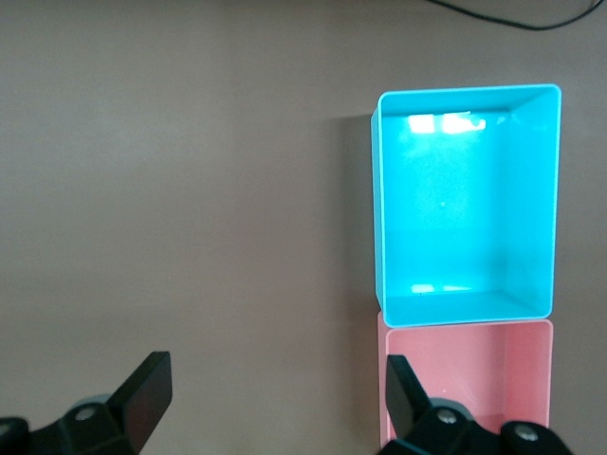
Q1. distance the blue bin @ x=464, y=217 and the pink bin @ x=464, y=378
Report lengths in millimetres.
A1. 279

Q2. How far back from the lens is the blue bin @ x=464, y=217 (millimetres)?
A2. 595

Q3. Estimate depth: the pink bin @ x=464, y=378. Report lengths in millimetres.
A3. 628

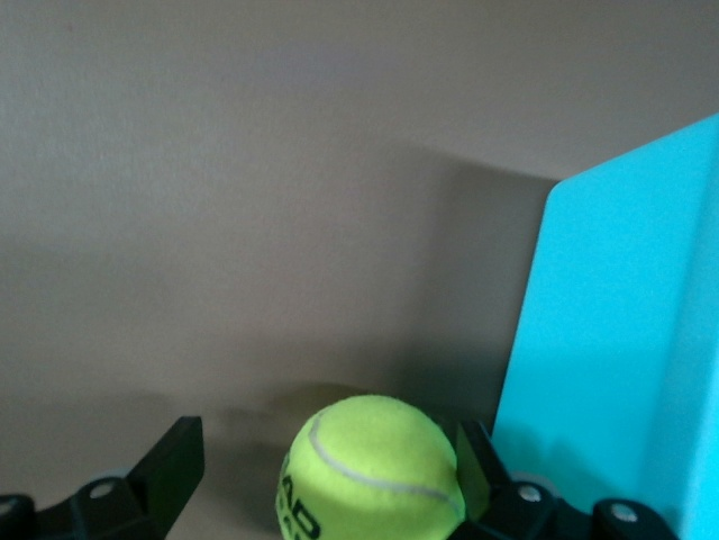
Q4. distance the tennis ball @ x=373, y=466 and the blue bin @ x=612, y=339
Report lengths in millimetres.
A4. 85

Q5. How far back from the lens is the tennis ball @ x=373, y=466 (millimetres)?
A5. 131

Q6. Estimate depth: the blue bin @ x=612, y=339. Report lengths in millimetres.
A6. 137

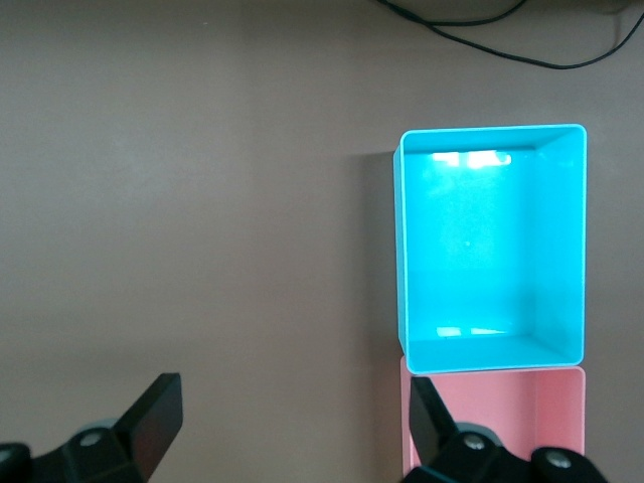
Q7. distance the point at x=44, y=438 and the point at x=610, y=232
Report lengths in millimetres.
A7. 957

Q8. How far back from the lens is the point at x=566, y=276 (millimetres)?
A8. 541

Q9. Estimate depth: the point at x=56, y=293. Report lengths in millimetres.
A9. 603

